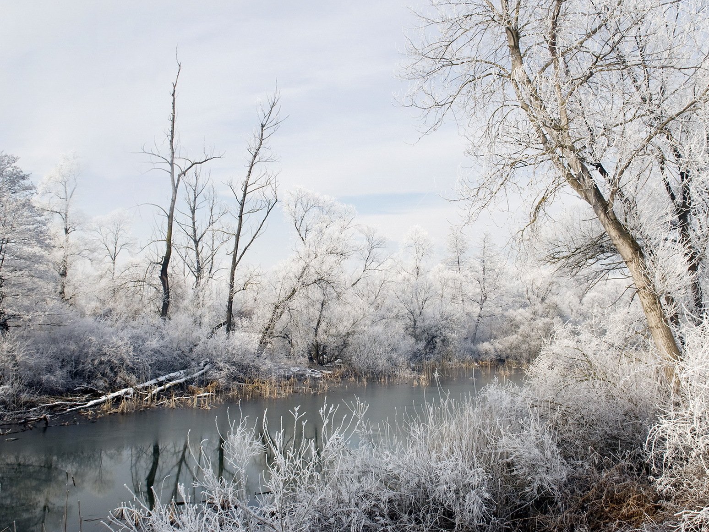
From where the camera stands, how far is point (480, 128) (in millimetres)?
6970

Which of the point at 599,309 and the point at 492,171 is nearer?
the point at 492,171

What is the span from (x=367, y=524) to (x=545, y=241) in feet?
27.6

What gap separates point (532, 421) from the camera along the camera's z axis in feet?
16.4

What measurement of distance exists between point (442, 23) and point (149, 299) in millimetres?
18027

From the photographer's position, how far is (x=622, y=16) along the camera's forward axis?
574cm

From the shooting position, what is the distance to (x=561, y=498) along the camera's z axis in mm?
4498

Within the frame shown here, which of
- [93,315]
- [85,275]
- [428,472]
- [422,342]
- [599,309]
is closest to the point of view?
[428,472]

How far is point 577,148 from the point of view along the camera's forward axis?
231 inches

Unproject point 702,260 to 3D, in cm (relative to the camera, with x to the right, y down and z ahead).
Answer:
(663, -10, 895)

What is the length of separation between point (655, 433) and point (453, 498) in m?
2.05

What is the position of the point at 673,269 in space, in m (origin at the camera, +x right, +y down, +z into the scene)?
(4.78, 0.05, 7.04)

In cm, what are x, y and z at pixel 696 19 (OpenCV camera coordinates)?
(425, -306, 583)

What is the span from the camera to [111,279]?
74.1 ft

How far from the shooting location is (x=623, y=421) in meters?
5.32

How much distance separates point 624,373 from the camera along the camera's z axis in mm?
6371

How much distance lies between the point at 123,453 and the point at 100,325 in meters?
6.62

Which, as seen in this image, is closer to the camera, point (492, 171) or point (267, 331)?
point (492, 171)

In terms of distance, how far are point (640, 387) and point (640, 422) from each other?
84cm

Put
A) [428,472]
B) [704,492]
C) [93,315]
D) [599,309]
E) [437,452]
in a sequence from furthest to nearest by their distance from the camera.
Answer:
1. [93,315]
2. [599,309]
3. [437,452]
4. [428,472]
5. [704,492]

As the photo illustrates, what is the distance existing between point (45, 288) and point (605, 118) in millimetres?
12377

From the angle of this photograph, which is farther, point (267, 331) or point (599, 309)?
point (267, 331)

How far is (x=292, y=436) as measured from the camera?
382 inches
